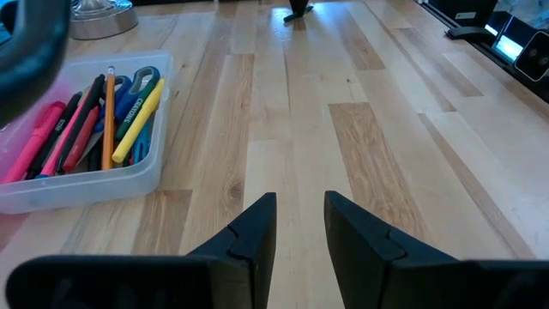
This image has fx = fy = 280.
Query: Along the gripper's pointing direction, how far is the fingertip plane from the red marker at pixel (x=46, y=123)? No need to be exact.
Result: 17 centimeters
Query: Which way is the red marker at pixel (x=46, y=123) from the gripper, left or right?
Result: Left
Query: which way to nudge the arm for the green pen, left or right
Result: Left
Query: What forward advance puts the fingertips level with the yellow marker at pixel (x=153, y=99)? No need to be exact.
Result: 19 centimeters
